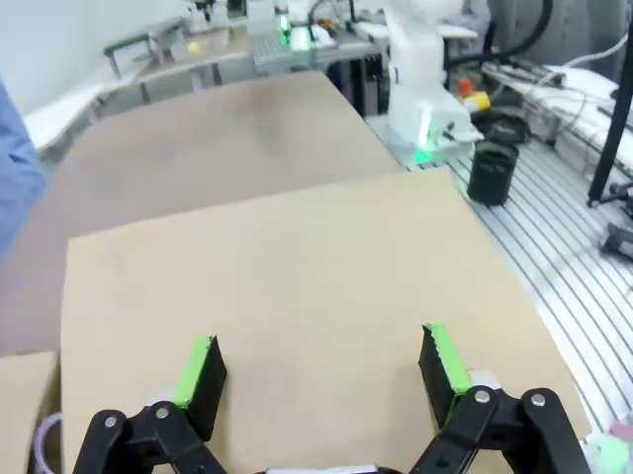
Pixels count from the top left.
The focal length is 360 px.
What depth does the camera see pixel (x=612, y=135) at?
0.347 meters
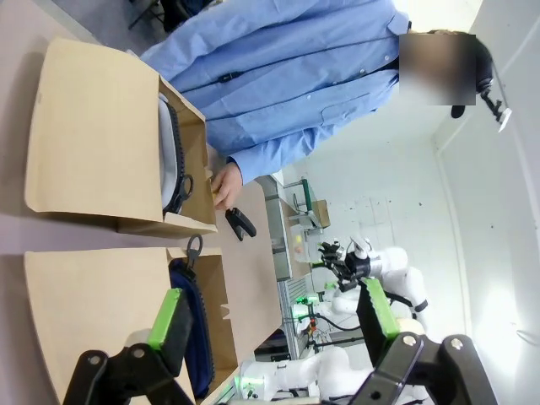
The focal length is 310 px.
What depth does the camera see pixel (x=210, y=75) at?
0.668 meters
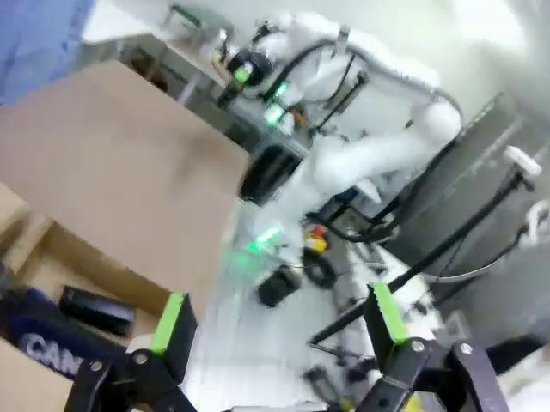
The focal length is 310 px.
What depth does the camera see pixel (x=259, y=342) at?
0.732 meters
